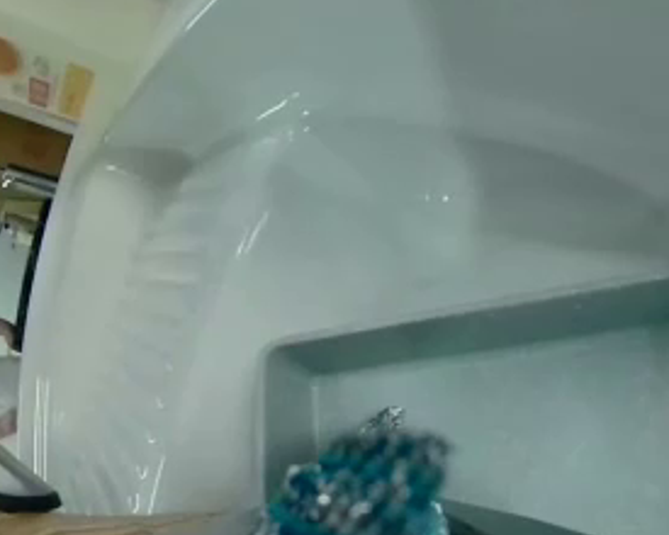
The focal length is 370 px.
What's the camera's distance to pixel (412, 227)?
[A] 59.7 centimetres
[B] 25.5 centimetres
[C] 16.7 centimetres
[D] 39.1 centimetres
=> [C] 16.7 centimetres
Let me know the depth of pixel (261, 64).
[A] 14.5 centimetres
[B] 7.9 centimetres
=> [A] 14.5 centimetres
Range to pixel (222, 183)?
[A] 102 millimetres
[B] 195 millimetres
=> [B] 195 millimetres
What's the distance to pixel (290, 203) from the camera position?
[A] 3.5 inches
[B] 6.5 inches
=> [B] 6.5 inches
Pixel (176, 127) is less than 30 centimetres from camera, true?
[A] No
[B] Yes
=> [B] Yes
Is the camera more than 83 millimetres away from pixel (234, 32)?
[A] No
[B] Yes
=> [B] Yes
